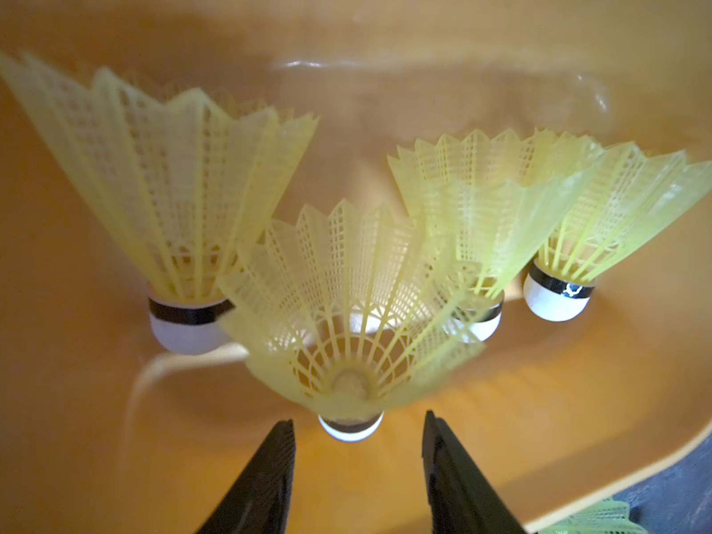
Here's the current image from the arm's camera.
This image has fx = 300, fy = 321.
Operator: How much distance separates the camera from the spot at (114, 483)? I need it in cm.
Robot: 8.8 centimetres.
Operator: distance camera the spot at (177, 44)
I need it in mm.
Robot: 89 millimetres.
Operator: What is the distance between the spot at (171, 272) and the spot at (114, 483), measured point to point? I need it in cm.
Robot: 6.1 centimetres.
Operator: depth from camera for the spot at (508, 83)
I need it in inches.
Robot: 5.1 inches.
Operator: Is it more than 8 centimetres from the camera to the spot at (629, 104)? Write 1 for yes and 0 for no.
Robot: 1
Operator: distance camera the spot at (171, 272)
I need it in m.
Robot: 0.081 metres.
